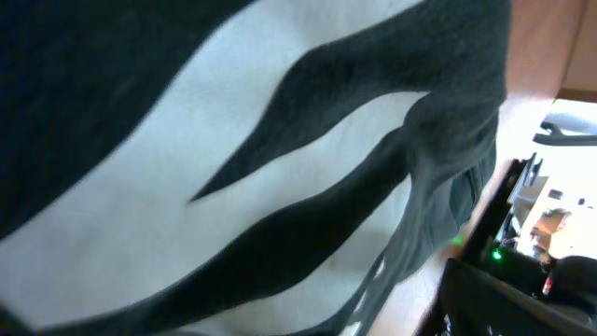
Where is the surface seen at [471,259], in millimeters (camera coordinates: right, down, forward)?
(263, 138, 460)

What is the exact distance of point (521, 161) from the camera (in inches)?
22.55

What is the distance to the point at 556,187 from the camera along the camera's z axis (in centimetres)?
249.6

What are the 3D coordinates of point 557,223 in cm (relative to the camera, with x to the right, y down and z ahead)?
(223.4, 47.5, 259.6)

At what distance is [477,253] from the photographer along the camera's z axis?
0.463 metres

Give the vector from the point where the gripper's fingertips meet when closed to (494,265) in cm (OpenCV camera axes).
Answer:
(29.2, 11.1, 35.2)

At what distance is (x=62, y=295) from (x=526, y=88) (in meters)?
0.536

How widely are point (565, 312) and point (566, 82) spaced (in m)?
0.561

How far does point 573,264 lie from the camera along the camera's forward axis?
399 mm

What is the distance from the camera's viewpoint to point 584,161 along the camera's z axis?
219.4cm

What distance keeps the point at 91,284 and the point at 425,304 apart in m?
0.392

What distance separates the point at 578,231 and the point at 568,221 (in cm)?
9.4

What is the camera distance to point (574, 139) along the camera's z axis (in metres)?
1.759

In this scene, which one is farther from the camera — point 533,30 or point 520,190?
point 520,190

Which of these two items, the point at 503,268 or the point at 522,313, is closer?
the point at 522,313

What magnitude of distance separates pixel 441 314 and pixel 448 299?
1.453ft

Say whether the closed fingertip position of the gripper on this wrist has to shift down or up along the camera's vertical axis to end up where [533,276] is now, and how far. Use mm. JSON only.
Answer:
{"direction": "down", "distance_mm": 116}

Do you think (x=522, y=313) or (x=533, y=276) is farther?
(x=533, y=276)

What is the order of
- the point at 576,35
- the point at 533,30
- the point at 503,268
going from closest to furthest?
the point at 533,30, the point at 503,268, the point at 576,35

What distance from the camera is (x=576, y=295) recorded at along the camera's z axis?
1.221ft

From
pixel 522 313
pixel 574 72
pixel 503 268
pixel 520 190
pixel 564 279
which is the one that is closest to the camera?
pixel 522 313

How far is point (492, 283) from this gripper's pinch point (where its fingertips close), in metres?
0.053

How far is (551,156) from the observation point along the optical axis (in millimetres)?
2310

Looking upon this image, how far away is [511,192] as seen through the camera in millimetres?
510

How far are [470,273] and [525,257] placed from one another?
460 millimetres

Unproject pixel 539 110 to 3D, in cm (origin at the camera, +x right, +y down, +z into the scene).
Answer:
(45.2, -10.9, 56.4)

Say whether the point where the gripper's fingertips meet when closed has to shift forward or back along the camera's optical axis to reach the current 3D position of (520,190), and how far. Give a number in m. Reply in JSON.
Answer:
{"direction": "forward", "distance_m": 0.438}
